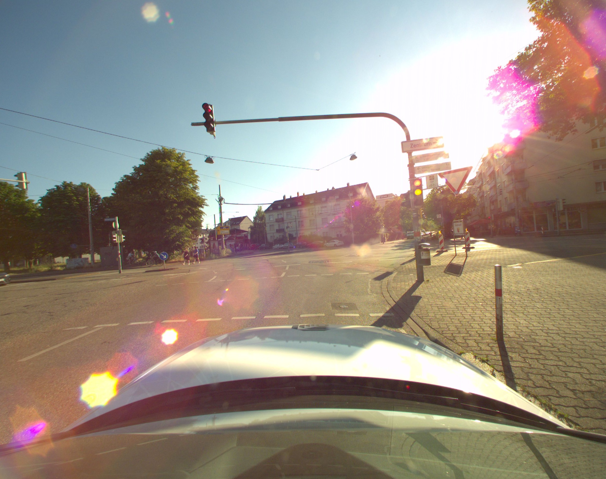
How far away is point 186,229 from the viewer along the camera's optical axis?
1276 inches

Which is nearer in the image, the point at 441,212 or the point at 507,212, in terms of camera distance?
the point at 507,212

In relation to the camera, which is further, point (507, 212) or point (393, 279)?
point (507, 212)

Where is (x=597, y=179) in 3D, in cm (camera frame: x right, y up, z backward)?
(3640, 729, -2847)

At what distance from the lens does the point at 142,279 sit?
12.1 metres

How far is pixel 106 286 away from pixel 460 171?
49.3 ft

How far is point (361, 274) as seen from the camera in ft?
29.4

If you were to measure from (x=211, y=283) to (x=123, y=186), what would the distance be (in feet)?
91.3

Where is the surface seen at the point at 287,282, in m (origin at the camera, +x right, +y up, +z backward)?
(-0.70, -1.54, -8.08)

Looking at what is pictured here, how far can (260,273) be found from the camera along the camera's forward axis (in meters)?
10.5

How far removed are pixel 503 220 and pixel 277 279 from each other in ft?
161

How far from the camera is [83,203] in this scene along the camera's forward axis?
35364mm

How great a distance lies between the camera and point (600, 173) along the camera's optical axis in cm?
2832

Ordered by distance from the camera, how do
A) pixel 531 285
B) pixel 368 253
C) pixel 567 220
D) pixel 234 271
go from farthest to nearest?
pixel 567 220 → pixel 368 253 → pixel 234 271 → pixel 531 285

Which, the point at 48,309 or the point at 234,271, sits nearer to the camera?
the point at 48,309

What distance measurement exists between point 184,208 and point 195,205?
263 centimetres

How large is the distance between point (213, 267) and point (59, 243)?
3751cm

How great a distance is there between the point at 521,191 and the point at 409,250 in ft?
99.8

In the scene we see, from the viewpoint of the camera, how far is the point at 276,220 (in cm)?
7910

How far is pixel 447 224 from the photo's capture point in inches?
1643

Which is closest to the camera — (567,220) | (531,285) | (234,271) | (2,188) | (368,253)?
(531,285)

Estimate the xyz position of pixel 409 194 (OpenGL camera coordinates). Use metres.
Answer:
(3.28, 1.37, -7.26)

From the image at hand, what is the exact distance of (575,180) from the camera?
96.5 ft
